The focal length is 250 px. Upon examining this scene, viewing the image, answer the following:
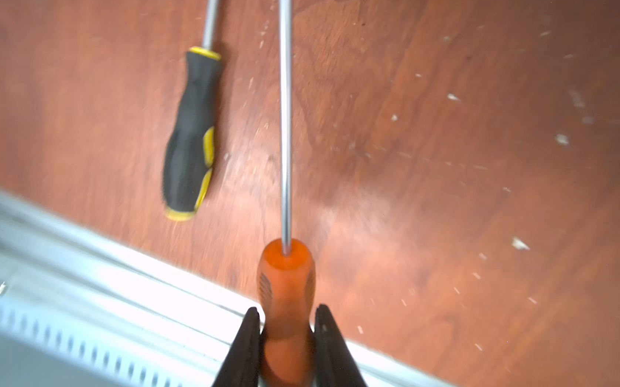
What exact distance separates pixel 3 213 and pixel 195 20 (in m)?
0.193

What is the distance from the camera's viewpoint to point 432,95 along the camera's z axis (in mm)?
127

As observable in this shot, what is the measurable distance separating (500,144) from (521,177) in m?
0.021

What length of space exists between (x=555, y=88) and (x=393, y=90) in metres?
0.074

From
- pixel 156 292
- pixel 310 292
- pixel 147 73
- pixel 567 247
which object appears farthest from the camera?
pixel 156 292

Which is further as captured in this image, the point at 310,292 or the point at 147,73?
the point at 147,73

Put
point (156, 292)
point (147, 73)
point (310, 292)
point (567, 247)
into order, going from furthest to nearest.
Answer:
point (156, 292) → point (567, 247) → point (147, 73) → point (310, 292)

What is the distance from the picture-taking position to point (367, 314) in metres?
0.176

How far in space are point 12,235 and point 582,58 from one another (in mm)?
356

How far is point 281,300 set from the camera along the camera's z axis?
0.254 ft

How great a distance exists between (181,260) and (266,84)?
0.126m

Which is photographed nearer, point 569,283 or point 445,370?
point 569,283

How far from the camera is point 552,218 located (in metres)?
0.148

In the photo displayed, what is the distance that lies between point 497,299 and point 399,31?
0.158 metres

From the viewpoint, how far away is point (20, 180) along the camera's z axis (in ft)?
0.497

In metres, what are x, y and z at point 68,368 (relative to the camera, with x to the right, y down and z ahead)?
(-0.212, 0.143, 0.209)

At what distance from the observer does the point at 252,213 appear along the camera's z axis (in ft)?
0.501

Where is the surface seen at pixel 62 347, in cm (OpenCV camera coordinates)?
(-21.1, 12.3, 20.2)

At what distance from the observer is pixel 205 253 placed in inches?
6.50

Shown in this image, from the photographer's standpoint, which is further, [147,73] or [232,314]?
[232,314]

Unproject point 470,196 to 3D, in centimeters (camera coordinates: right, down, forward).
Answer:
(8.7, 0.1, 14.5)

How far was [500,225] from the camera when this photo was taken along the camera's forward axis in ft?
0.493

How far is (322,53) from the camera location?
0.122 m
